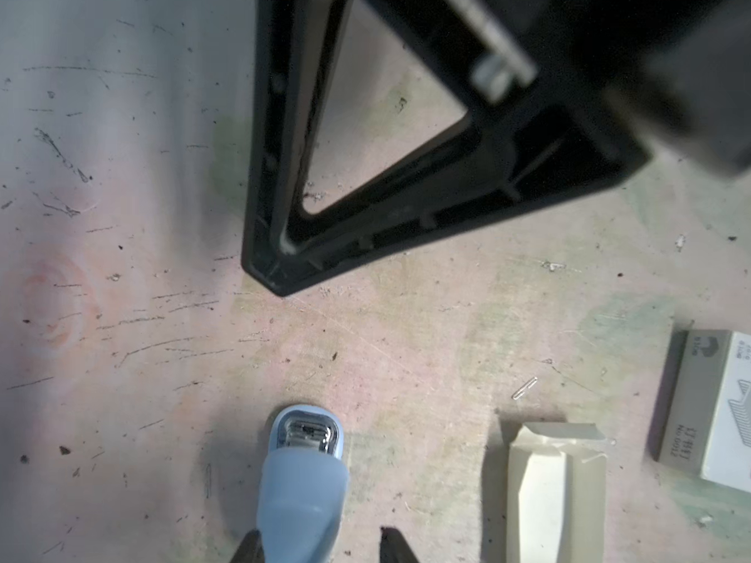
<question>what is distance of the small printed box seen at (x=731, y=411) to the camera
Give it in centimetres. Use a full sentence.</question>
<answer>The camera sees the small printed box seen at (x=731, y=411) at a depth of 14.2 cm.</answer>
<question>How far does the hand need to go straight ahead to be even with the cream cardboard tray seen at (x=552, y=520) in centimetres? Use a full sentence.</question>
<answer>The forward distance from the fingertips along the gripper's axis to the cream cardboard tray seen at (x=552, y=520) is 4.2 cm.</answer>
<question>How far to the side of the end effector does the small printed box seen at (x=731, y=411) lie in centimetres? Use a full sentence.</question>
<answer>Seen from the wrist camera, the small printed box seen at (x=731, y=411) is offset from the fingertips by 15.7 cm right.</answer>
<question>Need the left-right offset of the cream cardboard tray seen at (x=552, y=520) wrt the fingertips. Give it in centimetres. Use a full sentence.</question>
<answer>To line the gripper up with the cream cardboard tray seen at (x=552, y=520), it needs to move 9.6 cm right.</answer>
